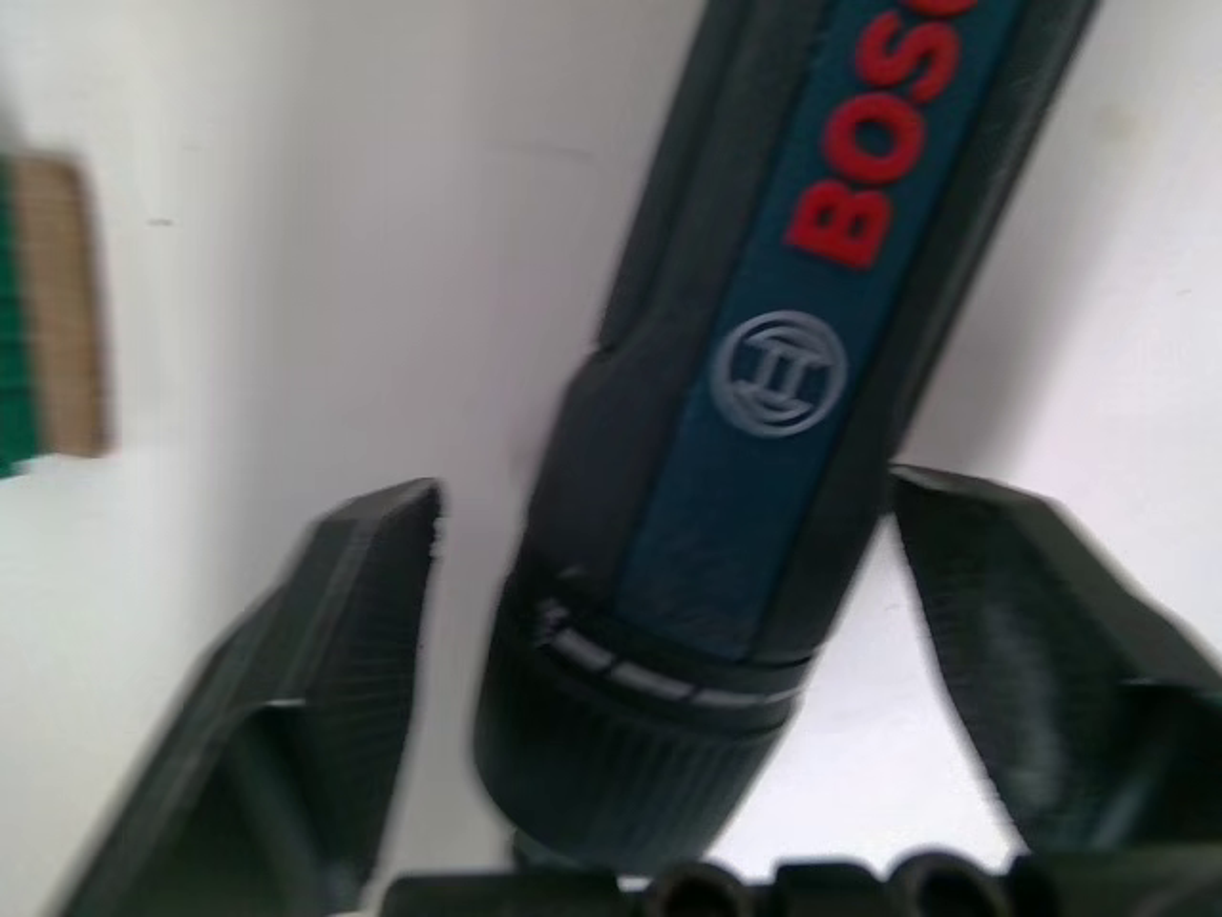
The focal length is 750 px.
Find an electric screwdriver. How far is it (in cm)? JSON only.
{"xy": [846, 142], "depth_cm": 7.0}
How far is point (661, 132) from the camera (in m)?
0.079
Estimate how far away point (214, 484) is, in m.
0.110
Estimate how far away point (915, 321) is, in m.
0.076
